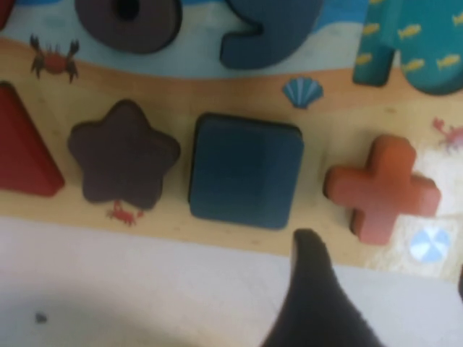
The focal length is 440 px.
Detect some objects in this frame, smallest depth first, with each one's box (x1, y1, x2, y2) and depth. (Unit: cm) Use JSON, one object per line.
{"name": "dark blue number block", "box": [221, 0, 323, 69], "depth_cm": 12.3}
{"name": "brown number block", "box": [75, 0, 182, 54], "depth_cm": 12.5}
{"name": "teal number block", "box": [354, 0, 463, 95], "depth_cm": 12.9}
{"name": "orange cross block", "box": [324, 135, 441, 245], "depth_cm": 13.7}
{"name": "dark brown star block", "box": [68, 100, 180, 210], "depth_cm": 13.8}
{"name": "wooden puzzle board", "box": [0, 38, 463, 280], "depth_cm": 13.8}
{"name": "dark blue square block", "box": [190, 114, 304, 229], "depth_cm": 13.8}
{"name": "red triangle block", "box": [0, 83, 64, 196], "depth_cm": 14.2}

